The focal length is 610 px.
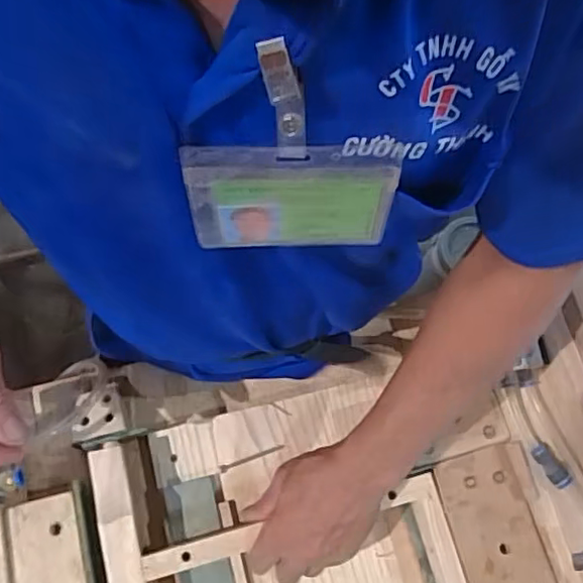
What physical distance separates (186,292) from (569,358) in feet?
1.232

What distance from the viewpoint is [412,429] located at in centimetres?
47.9

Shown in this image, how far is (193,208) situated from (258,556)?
35.0 centimetres

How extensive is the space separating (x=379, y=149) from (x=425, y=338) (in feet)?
0.749

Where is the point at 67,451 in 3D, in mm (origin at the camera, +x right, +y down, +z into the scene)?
(-227, 162, 618)

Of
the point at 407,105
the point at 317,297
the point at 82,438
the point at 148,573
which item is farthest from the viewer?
the point at 82,438

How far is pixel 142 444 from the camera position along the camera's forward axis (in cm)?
61.8

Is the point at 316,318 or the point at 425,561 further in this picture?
the point at 425,561

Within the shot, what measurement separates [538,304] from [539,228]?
0.075 metres

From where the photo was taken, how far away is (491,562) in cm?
55.6

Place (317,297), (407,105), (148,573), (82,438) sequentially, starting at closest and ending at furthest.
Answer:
1. (407,105)
2. (317,297)
3. (148,573)
4. (82,438)

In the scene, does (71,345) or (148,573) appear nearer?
(148,573)

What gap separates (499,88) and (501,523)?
439 millimetres

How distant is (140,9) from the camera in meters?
0.225

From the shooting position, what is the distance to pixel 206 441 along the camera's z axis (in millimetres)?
619

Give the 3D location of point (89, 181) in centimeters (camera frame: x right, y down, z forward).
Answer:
(-10.0, -5.5, 30.3)

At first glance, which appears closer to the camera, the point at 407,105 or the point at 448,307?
the point at 407,105

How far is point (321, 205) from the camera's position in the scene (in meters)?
0.312

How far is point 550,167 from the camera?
0.328 metres

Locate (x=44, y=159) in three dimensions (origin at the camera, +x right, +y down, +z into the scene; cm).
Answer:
(-11.9, -6.4, 29.4)

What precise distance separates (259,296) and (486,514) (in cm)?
32.5

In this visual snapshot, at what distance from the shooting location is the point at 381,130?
10.91 inches

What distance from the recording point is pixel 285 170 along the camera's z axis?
28.6 cm
